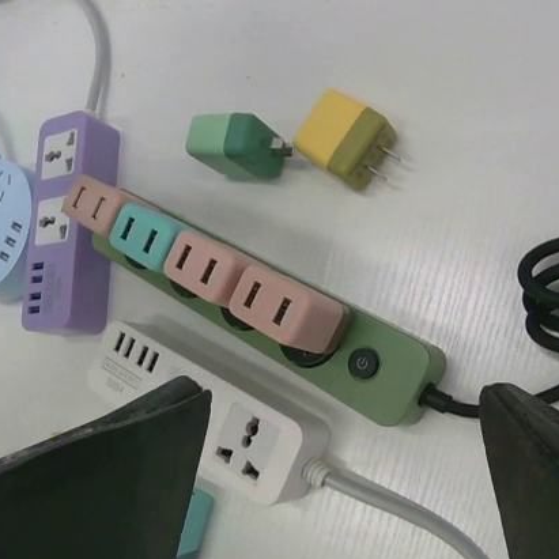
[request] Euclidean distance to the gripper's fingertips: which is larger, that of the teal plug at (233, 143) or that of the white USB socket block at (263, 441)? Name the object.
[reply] the teal plug
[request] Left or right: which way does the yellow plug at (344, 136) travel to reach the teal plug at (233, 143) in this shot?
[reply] left
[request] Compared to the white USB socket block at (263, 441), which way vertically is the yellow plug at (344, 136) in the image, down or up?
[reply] up
